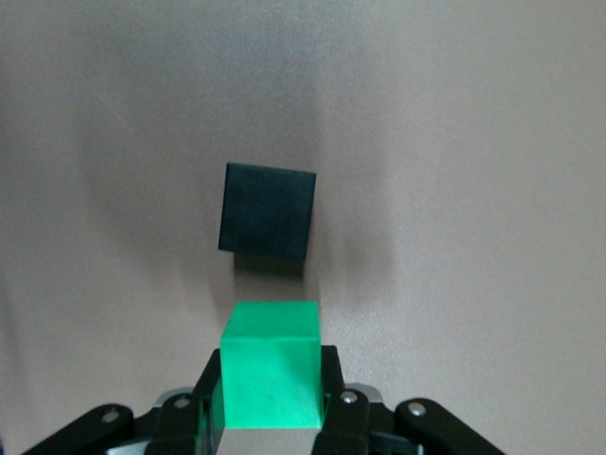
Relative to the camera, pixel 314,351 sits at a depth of 133 millimetres.
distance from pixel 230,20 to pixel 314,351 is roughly 148 millimetres
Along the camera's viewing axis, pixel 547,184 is 180 millimetres out.
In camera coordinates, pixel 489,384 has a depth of 191 millimetres.
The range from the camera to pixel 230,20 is 174 millimetres.
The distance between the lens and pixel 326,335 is 188 millimetres.
